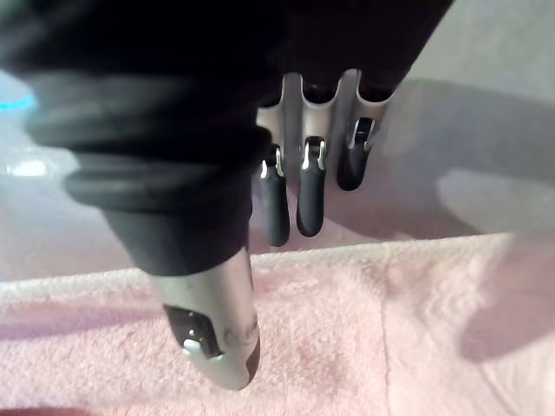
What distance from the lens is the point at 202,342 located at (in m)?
0.070

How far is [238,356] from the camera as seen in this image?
0.078 metres

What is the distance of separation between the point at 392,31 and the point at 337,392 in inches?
6.10

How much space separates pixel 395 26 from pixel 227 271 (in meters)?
0.066

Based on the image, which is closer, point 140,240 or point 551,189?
point 140,240

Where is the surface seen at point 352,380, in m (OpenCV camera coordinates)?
(0.043, 0.086, 0.137)

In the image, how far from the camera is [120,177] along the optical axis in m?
0.046

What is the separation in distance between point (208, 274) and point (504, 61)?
140 millimetres

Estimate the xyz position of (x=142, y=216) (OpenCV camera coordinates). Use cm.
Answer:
(-2.4, 0.0, 4.9)

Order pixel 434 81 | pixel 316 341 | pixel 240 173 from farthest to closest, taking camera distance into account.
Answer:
pixel 316 341
pixel 434 81
pixel 240 173

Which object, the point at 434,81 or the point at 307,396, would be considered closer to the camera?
the point at 434,81

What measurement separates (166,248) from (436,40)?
0.121 meters

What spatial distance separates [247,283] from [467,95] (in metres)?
0.120

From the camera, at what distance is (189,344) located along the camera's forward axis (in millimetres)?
70

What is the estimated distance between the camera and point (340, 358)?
0.136 m

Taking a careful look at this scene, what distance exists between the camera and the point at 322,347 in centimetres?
13.5

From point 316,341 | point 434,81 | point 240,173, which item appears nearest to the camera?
point 240,173

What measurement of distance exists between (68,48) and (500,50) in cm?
14.3

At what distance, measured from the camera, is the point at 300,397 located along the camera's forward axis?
0.444 ft

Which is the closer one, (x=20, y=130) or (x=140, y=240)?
(x=140, y=240)

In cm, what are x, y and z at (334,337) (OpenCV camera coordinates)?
(3.4, 6.3, 13.6)

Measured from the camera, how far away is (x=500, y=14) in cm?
9.6

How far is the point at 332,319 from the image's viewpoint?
0.450ft
